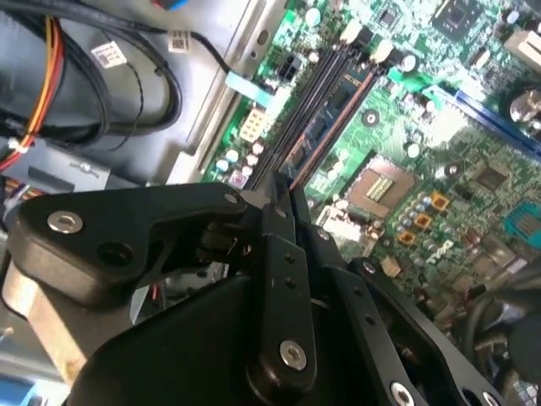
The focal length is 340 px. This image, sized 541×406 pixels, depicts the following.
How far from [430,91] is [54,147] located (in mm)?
226

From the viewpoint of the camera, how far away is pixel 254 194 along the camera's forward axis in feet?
0.446

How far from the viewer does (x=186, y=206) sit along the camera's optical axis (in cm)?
9.4

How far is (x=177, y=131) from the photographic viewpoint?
0.240 meters

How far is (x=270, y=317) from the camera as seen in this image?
0.226ft

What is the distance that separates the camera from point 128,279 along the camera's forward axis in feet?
0.216

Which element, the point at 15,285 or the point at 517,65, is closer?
the point at 15,285

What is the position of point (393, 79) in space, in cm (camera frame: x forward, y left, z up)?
(20.9, -7.8, 7.8)

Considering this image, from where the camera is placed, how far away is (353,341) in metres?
0.074

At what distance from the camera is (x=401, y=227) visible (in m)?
0.258

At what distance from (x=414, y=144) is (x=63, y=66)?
21.7cm

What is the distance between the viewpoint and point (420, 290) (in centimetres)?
29.9

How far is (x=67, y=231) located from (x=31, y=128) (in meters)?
0.144

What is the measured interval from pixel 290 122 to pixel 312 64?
0.121 feet

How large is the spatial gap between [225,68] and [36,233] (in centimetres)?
16.1

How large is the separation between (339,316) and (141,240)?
0.168 ft

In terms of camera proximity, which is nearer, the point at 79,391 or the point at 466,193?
the point at 79,391

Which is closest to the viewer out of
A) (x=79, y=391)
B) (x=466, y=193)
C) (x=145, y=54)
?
(x=79, y=391)

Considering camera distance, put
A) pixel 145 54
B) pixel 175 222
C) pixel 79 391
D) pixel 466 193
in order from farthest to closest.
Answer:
pixel 466 193 → pixel 145 54 → pixel 175 222 → pixel 79 391

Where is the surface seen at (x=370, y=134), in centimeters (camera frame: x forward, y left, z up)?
(22.7, -6.9, 4.7)

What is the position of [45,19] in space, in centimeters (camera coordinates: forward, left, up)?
(17.2, 11.6, 9.5)

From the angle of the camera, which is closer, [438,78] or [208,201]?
[208,201]

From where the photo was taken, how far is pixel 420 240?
273 millimetres
